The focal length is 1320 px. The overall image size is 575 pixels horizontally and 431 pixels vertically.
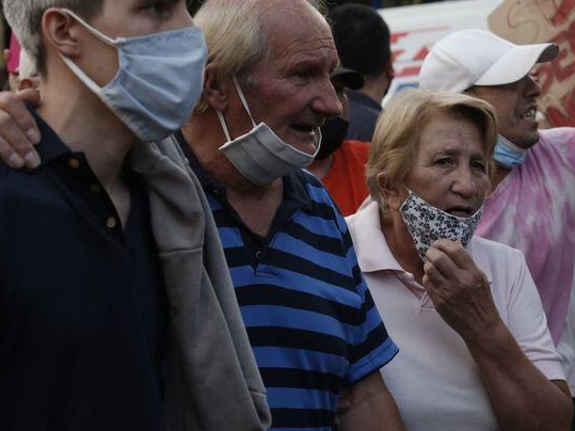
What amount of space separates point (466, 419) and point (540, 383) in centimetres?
21

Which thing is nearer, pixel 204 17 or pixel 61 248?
pixel 61 248

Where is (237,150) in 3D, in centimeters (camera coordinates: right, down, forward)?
(-11, -14, 290)

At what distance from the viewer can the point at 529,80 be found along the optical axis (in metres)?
4.21

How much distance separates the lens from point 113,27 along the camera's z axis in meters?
2.22

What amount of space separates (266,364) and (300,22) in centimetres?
77

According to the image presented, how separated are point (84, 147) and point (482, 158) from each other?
1546mm

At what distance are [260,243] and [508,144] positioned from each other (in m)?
1.49

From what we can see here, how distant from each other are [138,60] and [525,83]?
2.23 m

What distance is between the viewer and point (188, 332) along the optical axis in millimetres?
2387

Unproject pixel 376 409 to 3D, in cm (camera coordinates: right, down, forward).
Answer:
(20, 44, 303)

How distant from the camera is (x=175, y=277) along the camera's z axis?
237 centimetres

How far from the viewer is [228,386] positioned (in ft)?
7.96

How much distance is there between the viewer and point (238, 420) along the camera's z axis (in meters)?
2.44

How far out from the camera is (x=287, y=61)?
292 centimetres

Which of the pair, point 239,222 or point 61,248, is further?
point 239,222

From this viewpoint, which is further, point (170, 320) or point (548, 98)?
point (548, 98)

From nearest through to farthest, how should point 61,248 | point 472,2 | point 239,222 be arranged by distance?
point 61,248
point 239,222
point 472,2

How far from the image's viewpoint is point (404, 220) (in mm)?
3495

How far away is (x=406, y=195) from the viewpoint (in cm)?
350

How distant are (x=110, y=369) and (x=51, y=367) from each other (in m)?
0.11

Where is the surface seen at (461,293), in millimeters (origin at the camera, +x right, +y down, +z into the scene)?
(420, 189, 3205)

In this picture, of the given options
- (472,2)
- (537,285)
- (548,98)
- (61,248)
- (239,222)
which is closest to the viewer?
(61,248)
